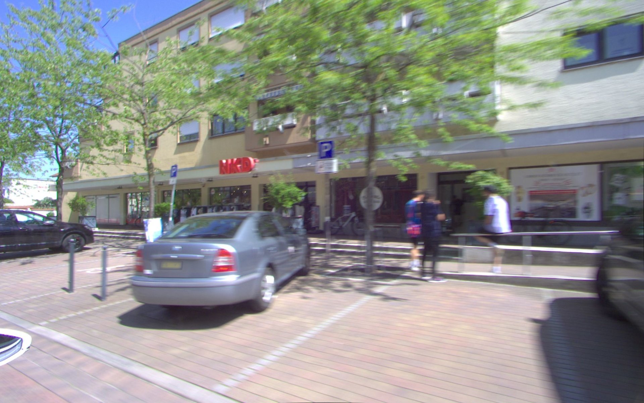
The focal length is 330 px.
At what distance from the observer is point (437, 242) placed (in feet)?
20.6

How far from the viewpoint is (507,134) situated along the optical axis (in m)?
9.01

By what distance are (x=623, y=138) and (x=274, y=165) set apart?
1070cm

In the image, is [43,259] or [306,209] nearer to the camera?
[43,259]

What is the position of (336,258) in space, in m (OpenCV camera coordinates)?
(0.40, 1.41, 9.49)

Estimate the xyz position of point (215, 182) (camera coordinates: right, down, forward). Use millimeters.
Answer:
(-5957, -1352, 18405)

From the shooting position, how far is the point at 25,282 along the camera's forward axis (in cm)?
727

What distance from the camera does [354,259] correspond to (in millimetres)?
9218

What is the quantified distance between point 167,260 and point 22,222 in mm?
10682

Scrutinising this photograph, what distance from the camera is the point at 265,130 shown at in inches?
329

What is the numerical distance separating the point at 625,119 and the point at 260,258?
11.0m

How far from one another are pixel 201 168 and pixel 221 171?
1.76 meters

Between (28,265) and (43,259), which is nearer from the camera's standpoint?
(28,265)

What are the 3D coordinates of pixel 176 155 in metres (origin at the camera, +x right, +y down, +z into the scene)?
(-8.98, -3.07, 20.29)

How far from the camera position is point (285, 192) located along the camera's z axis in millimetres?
11189

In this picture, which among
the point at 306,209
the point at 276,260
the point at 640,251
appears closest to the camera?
the point at 640,251

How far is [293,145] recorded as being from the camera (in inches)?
600

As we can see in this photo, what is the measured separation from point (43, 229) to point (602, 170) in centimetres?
1808

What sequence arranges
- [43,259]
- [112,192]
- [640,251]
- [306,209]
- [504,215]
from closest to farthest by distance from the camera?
[640,251] < [504,215] < [43,259] < [306,209] < [112,192]

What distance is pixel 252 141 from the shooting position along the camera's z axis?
1591 centimetres

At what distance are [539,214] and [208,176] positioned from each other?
43.9 ft

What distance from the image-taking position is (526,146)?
8800mm

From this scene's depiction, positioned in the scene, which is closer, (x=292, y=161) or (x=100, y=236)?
(x=292, y=161)
